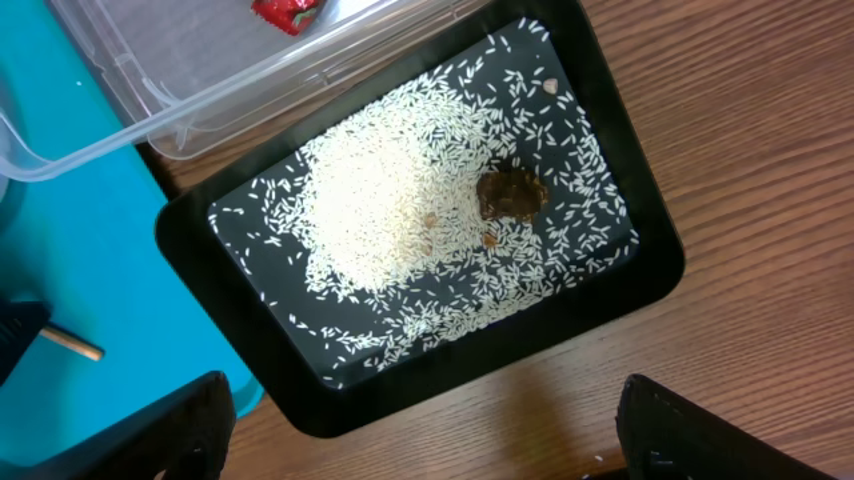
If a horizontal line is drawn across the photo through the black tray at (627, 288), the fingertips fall below it.
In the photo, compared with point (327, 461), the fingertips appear higher.
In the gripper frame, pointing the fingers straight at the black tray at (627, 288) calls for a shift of 129 millimeters right and 72 millimeters down.
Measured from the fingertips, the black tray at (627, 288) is 222 millimeters away.
